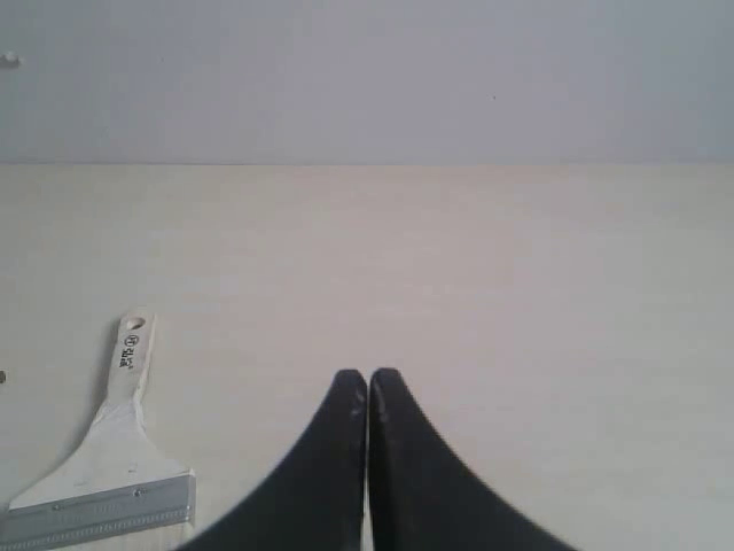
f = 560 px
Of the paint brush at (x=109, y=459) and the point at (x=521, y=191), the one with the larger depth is the point at (x=521, y=191).
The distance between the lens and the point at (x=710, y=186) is 24.0 in.
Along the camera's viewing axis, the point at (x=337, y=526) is 2.6 in out.
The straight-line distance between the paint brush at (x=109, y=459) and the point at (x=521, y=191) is 18.0 in.
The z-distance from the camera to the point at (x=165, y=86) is 25.0 in.
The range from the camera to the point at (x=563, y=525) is 11.4 in.
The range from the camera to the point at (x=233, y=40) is 23.8 in.
